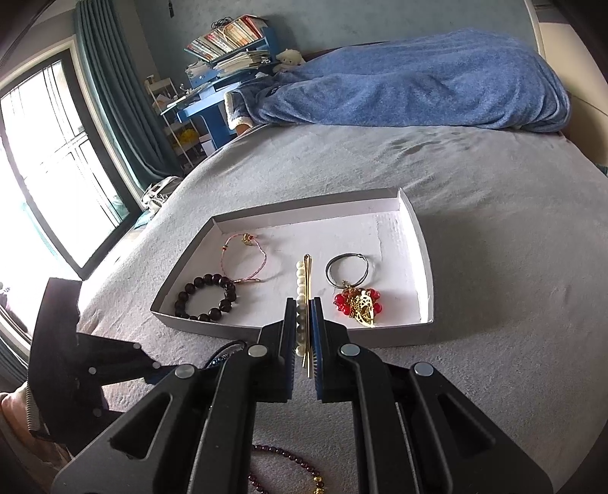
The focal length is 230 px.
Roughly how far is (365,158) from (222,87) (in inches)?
48.20

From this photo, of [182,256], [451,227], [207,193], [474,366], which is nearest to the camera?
[474,366]

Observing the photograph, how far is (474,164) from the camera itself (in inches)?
13.18

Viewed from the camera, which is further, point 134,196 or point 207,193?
point 134,196

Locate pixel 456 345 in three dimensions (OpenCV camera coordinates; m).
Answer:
(0.127, 0.079, 0.148)

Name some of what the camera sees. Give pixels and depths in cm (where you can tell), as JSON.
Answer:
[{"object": "grey tray", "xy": [425, 266], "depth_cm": 17.9}, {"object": "pearl hairpin", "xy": [303, 281], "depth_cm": 13.4}, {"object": "silver hoop", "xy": [348, 272]}]

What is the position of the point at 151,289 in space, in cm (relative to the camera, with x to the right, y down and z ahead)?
(-24.4, 6.5, 32.0)

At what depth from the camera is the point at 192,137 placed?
6.022 feet

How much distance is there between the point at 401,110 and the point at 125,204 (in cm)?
213.9

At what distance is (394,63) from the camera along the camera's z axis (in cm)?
64.2

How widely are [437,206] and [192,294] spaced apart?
1.158 feet

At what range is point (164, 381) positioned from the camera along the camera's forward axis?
2.28 inches

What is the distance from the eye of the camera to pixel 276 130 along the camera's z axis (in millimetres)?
825

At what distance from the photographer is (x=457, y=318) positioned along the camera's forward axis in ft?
0.54

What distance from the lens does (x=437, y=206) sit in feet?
0.93

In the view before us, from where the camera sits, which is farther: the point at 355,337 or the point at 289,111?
the point at 289,111

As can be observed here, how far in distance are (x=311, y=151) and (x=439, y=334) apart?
20.34 inches

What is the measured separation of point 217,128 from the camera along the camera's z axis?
1656 mm
